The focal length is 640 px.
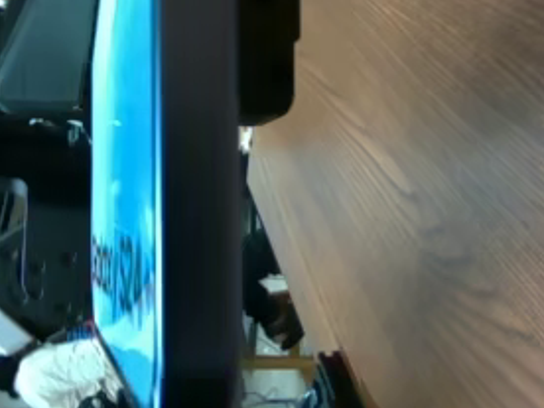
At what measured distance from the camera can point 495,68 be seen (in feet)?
1.117

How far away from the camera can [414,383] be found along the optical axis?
0.435 m

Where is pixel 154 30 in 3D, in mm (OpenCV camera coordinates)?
(-13, -19, 69)

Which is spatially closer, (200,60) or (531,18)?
(200,60)

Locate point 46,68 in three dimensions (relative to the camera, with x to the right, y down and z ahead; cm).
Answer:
(-4.7, -2.8, 12.6)

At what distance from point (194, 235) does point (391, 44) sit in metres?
0.399

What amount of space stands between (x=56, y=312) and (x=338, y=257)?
0.319 meters

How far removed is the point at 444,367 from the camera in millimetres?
400

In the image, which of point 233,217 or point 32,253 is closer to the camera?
point 233,217

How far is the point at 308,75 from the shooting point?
0.605 metres

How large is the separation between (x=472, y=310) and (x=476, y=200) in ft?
0.198

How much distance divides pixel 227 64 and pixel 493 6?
30.3cm

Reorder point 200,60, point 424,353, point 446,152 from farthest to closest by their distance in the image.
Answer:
point 424,353 → point 446,152 → point 200,60

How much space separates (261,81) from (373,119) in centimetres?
32.4

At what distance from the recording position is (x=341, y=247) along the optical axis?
544mm

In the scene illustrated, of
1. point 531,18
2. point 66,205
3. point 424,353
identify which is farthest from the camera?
point 424,353

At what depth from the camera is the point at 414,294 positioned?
16.93 inches

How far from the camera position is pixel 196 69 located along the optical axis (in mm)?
70

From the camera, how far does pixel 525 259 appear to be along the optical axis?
32.7cm

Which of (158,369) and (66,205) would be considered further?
(66,205)

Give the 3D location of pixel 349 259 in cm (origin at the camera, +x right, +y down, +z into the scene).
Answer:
(5.9, 4.4, 53.1)

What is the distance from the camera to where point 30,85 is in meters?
0.131
